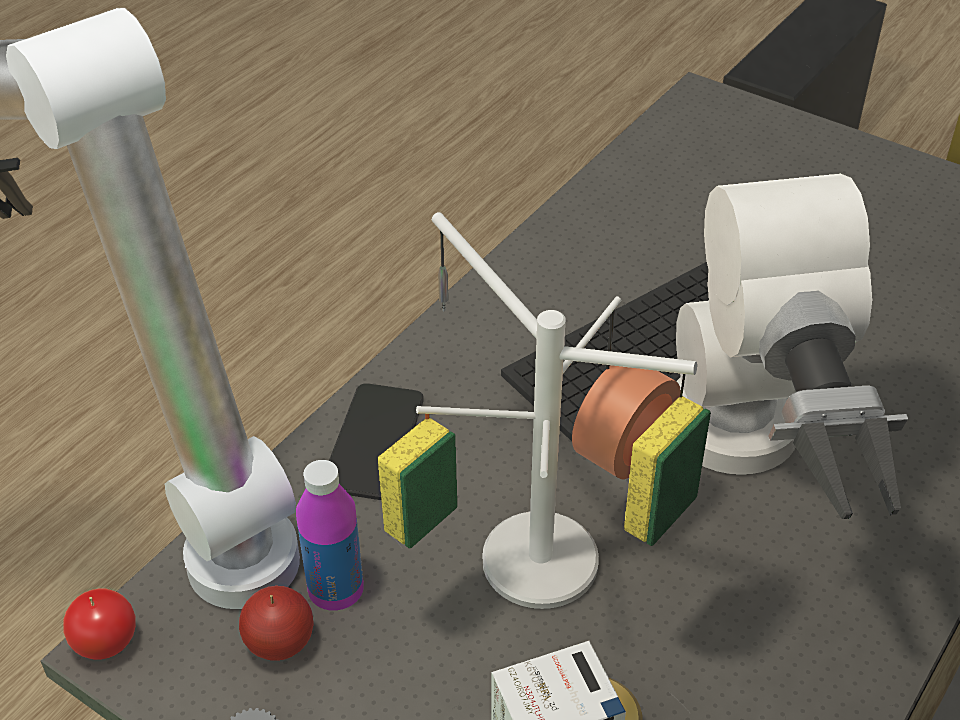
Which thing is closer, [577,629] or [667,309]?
[577,629]

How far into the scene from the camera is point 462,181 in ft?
9.429

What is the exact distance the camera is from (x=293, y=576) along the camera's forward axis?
126.7cm

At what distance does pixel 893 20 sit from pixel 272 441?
2036 millimetres

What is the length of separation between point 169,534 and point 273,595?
1.038 m

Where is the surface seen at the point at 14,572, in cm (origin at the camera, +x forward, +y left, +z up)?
(211.3, 74.5, -34.0)

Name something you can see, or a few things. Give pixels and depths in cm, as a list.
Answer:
- sponge (666,470): 103.5 cm
- phone (372,434): 140.1 cm

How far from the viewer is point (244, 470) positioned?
46.48 inches

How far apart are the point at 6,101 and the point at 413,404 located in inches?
22.06

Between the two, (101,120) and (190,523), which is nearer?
(101,120)

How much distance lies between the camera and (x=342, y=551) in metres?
1.192

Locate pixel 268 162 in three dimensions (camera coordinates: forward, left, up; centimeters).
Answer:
(292.8, 46.9, 43.8)

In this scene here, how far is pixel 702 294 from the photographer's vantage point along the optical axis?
155.1cm

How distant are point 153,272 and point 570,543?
0.485 metres

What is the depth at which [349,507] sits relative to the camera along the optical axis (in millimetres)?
1177

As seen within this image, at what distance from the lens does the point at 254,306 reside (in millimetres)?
2578

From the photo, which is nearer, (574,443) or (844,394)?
(844,394)

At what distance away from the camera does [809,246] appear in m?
1.144
